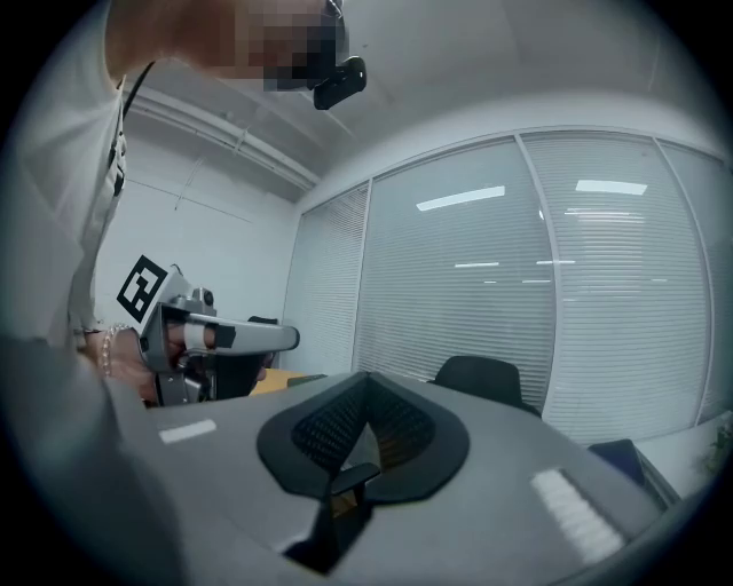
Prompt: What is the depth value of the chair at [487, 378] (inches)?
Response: 21 inches

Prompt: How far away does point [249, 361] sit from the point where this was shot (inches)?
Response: 6 inches

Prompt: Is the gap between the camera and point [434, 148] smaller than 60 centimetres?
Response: No

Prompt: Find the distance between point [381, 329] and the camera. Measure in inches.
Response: 40 inches

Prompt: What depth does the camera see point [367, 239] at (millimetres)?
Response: 1213 millimetres

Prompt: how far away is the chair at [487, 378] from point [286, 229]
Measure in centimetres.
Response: 236 centimetres

